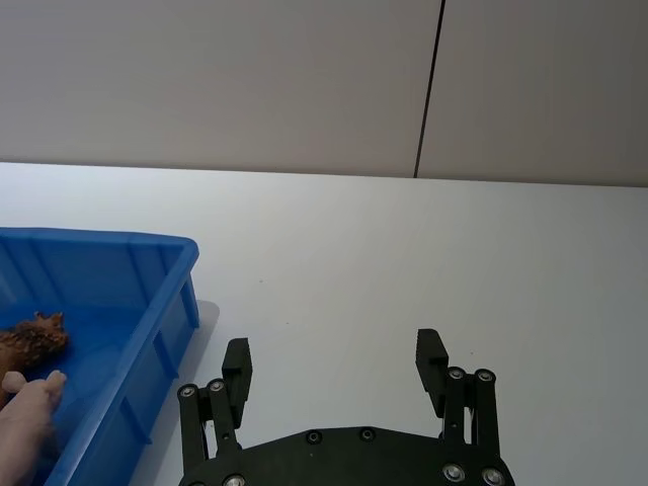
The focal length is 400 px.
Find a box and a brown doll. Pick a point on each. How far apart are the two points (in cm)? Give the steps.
Box: at (173, 253), depth: about 28.9 cm
Brown doll: at (35, 337), depth: about 27.1 cm
Gap across the image: about 10.5 cm
Depth gap = 28.9 - 27.1 = 1.8 cm
Straight-line distance = sqrt(gap across the image^2 + depth gap^2) = sqrt(10.5^2 + 1.8^2) = 10.7 cm
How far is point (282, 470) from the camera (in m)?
0.10
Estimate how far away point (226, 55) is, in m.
0.46
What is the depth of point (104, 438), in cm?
19.3
